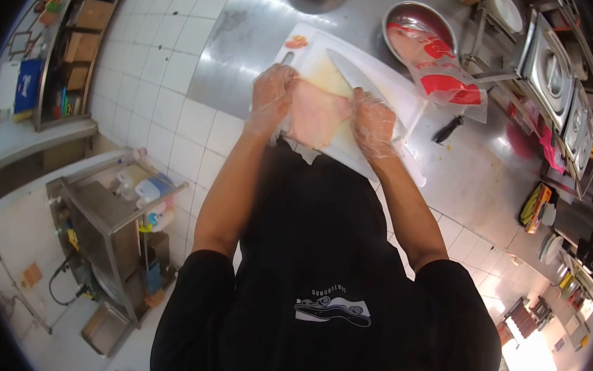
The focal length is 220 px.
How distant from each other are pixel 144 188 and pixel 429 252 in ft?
5.725

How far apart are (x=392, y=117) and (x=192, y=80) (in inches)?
19.58

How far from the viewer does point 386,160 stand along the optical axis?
370 mm

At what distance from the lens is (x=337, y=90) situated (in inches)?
16.66

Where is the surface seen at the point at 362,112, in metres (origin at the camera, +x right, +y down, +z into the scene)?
(0.118, -0.131, 0.356)

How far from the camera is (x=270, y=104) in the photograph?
1.236 feet

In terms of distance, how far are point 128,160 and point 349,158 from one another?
178.7cm

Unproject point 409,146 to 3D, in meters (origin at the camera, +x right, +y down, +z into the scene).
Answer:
(0.262, -0.089, 0.442)

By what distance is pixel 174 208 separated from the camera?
1.604 m

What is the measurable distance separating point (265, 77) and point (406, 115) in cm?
31.4

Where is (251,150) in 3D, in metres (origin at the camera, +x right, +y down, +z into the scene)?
(-0.080, -0.062, 0.374)

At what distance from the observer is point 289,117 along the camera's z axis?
45.6cm

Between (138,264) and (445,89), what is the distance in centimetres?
190.8

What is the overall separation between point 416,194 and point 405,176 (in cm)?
4.2

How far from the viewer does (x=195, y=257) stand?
2.012 meters

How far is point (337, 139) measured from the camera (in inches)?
18.15

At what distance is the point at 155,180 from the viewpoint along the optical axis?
4.830 feet

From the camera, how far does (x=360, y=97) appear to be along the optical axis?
0.360 m
